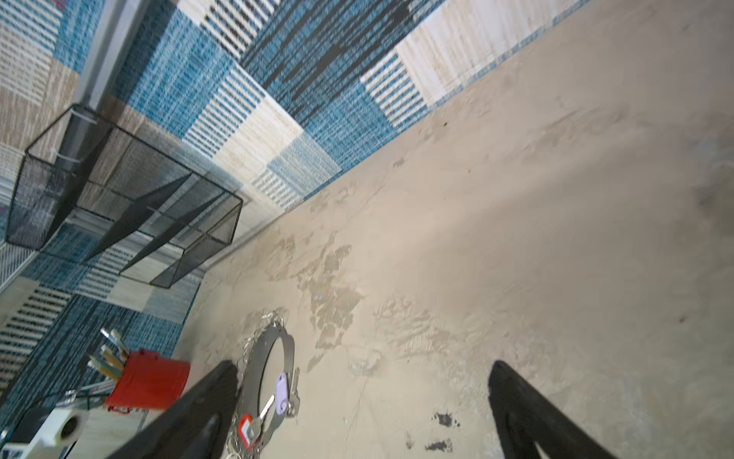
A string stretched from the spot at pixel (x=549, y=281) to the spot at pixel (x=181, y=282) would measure 38.1 in.
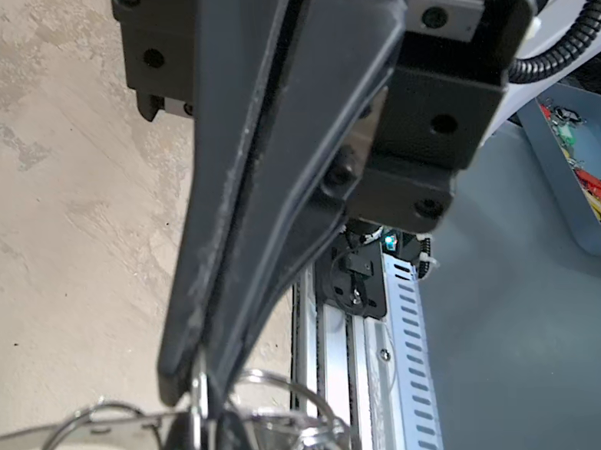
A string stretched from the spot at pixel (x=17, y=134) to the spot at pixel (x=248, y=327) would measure 14.8 in.
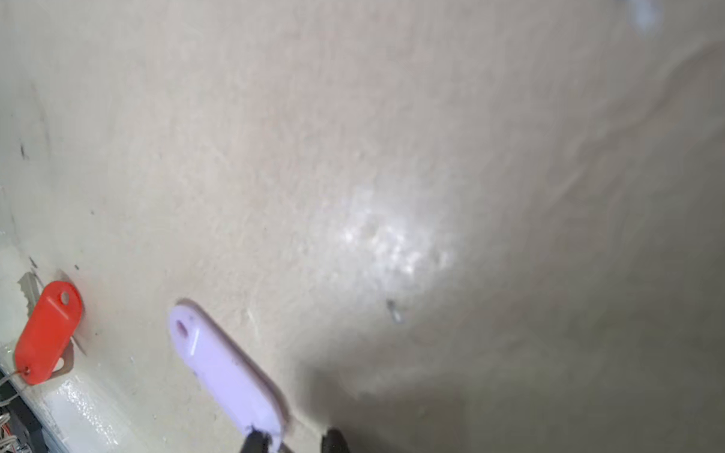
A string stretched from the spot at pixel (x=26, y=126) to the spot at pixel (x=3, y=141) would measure 1.2 in.
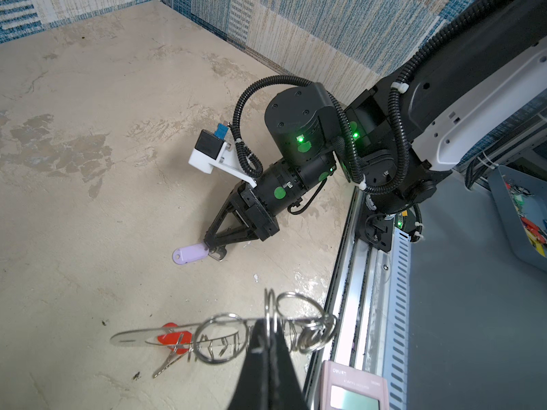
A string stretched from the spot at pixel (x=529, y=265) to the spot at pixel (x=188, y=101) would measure 32.8 in.
